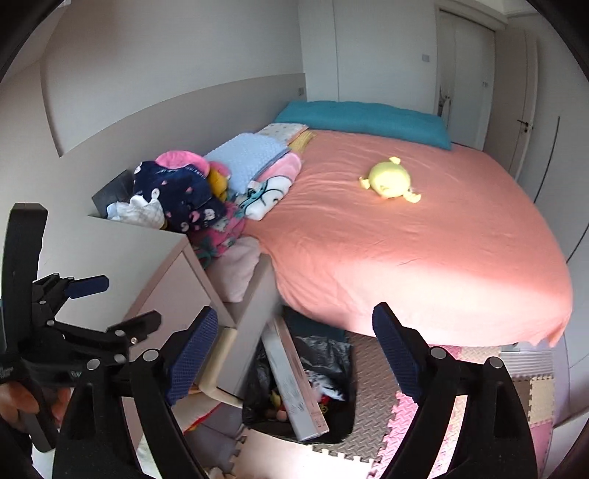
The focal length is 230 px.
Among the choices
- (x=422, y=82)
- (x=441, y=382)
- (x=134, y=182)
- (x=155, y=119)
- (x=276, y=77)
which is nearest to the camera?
(x=441, y=382)

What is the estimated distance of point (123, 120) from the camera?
503 millimetres

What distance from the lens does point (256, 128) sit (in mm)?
1366

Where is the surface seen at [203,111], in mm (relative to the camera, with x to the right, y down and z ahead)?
(-436, -646, 864)

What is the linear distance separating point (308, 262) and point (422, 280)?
0.366m

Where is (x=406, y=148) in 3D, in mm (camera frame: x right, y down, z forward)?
(724, -646, 1246)

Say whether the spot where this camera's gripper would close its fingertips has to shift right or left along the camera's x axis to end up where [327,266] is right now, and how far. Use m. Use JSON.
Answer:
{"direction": "right", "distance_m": 0.096}

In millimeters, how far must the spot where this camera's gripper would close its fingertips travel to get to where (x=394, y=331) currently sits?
57

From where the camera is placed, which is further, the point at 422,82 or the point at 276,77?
the point at 422,82

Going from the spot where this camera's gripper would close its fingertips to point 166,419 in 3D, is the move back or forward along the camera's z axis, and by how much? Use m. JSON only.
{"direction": "back", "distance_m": 0.081}

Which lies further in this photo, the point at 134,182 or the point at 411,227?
the point at 411,227

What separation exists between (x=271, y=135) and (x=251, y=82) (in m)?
0.425

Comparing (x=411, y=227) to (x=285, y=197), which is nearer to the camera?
(x=411, y=227)

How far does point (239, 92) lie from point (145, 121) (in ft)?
2.276

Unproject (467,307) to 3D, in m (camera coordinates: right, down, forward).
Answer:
(0.587, 0.202, 0.590)

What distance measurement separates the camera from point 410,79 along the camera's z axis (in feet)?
5.670

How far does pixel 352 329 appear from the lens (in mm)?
848

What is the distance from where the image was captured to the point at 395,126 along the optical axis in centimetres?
133.3

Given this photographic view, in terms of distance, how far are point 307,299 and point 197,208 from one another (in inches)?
18.98

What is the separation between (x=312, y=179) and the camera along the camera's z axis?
0.968 metres

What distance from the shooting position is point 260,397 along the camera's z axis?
0.624 metres

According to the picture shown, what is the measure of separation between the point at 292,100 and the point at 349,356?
2092 mm

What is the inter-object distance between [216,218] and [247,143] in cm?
49.4

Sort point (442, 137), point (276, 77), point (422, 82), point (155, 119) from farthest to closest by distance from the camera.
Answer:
1. point (422, 82)
2. point (276, 77)
3. point (442, 137)
4. point (155, 119)

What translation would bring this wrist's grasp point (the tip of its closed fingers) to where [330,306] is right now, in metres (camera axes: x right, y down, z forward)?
(0.122, 0.171, 0.657)

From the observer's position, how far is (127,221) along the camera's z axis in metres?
0.442

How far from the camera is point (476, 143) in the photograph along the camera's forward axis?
257.9 centimetres
